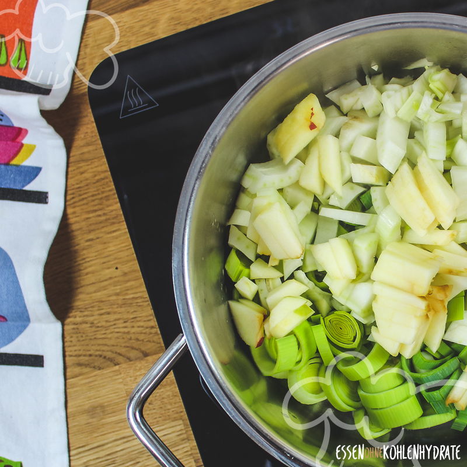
farther target (the green leek slice seen at (432,373), point (144,338)): Point (144,338).
depth difference (point (103,293) farther than the chopped apple piece seen at (436,191)): 0.08 metres.
lens-to-point (84,24) distance: 0.39 metres.
camera-to-point (341,104) distance: 0.34 metres.
direct distance the green leek slice seen at (432,373)–the chopped apple piece seen at (436,191): 0.10 metres.
